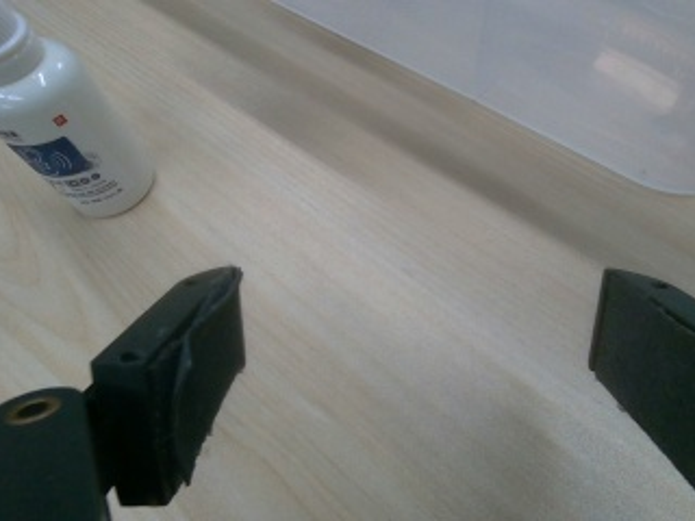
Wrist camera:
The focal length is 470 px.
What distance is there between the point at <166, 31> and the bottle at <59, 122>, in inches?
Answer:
4.1 in
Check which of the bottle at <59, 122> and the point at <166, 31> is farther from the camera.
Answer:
The point at <166, 31>
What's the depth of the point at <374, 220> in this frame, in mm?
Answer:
158 mm
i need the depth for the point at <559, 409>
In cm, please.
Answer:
12.4 cm
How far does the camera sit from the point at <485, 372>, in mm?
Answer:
131 mm
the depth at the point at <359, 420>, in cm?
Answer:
12.9 cm
